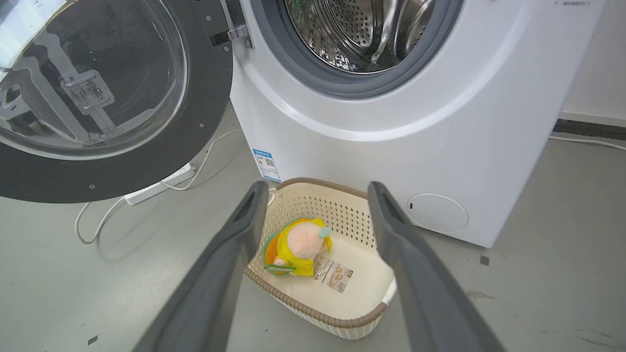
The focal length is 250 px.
- direct distance the washing machine door @ <208, 95>–the spot at <38, 293> (cm): 74
- est. distance the spot at <547, 327> to the spot at <37, 232> (cm): 144
- viewer distance to the spot at <507, 320> (cm): 42
- camera-to-washing machine door @ <208, 95> distance (cm): 48
- foreground pick, the spot at <547, 327> vs the spot at <37, 232>: spot at <547, 327>
